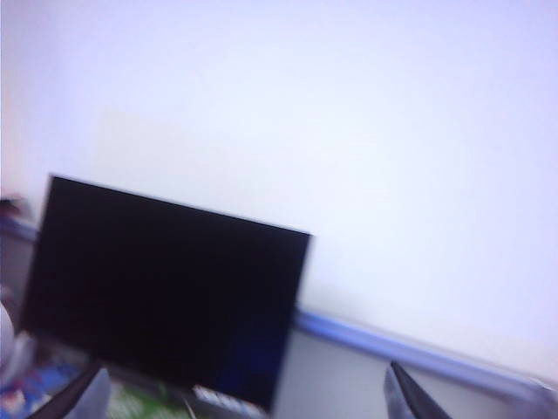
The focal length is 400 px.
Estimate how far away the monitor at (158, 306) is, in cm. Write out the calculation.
Real size: about 31.4 cm
Edge pixels: (143, 374), (182, 205)
Size in pixels = sqrt((182 - 143)^2 + (374 - 205)^2) = 173 px
Depth = focal length * real size / size in pixels = 400 * 31.4 / 173 = 72.6 cm
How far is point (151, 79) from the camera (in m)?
0.84
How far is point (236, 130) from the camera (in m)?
0.78
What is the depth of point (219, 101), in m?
0.79
